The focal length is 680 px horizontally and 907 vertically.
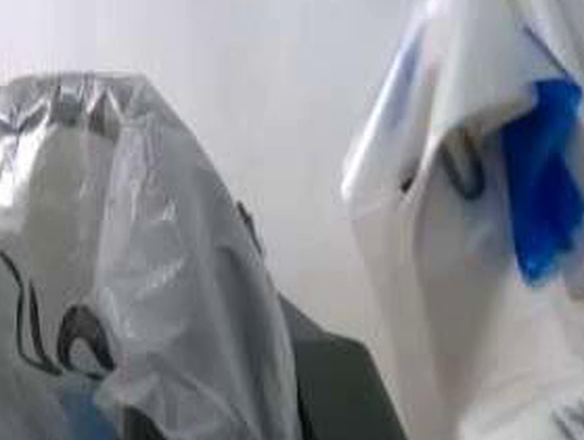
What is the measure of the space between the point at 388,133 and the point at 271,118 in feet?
0.495

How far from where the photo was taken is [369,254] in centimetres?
54.2

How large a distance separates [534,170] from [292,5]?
258mm

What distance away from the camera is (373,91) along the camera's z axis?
22.77 inches

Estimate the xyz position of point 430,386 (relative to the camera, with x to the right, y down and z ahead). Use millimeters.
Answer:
(100, 94, 526)

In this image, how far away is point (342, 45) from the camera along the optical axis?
0.591m

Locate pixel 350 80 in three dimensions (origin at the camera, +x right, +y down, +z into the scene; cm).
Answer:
(4.5, -8.3, 59.1)

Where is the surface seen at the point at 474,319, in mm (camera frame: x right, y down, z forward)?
(112, 48, 455)

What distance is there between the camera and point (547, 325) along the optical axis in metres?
0.448

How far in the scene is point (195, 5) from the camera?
70.6cm

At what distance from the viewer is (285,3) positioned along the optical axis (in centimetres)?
62.8

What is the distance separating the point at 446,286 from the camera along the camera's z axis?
1.470 feet

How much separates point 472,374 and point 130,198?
36.1 centimetres

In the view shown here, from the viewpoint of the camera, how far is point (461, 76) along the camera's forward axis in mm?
422

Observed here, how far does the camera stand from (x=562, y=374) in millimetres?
439
